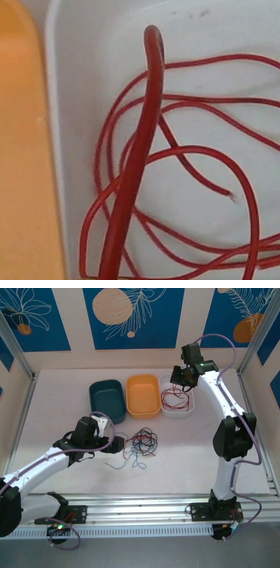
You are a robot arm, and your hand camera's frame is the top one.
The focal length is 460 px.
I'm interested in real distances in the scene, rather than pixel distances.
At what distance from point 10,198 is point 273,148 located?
0.17 metres

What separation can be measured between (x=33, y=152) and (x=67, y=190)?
7.5 centimetres

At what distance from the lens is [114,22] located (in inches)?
11.55

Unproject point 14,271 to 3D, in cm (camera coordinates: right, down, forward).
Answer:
(-8.3, 8.6, 29.6)

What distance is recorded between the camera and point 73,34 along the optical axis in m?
0.27

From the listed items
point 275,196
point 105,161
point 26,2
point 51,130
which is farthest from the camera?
point 26,2

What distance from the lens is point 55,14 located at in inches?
9.67

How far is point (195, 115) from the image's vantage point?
0.938 ft

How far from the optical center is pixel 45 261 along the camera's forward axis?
29.2 centimetres

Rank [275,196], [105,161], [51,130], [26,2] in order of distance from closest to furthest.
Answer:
[51,130] → [275,196] → [105,161] → [26,2]

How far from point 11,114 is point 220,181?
5.73 inches

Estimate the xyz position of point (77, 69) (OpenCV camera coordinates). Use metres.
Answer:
(-0.037, -0.041, 0.270)

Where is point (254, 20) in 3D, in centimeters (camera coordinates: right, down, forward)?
(6.8, -7.2, 28.4)

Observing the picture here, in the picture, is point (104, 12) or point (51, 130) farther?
point (104, 12)

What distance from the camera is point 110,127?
0.29m

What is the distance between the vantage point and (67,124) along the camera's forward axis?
24.8 centimetres

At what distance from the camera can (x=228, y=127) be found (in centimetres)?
28.1

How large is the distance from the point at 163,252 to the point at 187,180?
1.79 inches

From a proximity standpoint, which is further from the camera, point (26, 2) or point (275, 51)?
point (26, 2)

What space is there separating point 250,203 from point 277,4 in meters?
0.12

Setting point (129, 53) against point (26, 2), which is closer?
point (129, 53)

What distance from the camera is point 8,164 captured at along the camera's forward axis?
30.6cm

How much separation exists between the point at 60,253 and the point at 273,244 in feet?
0.40
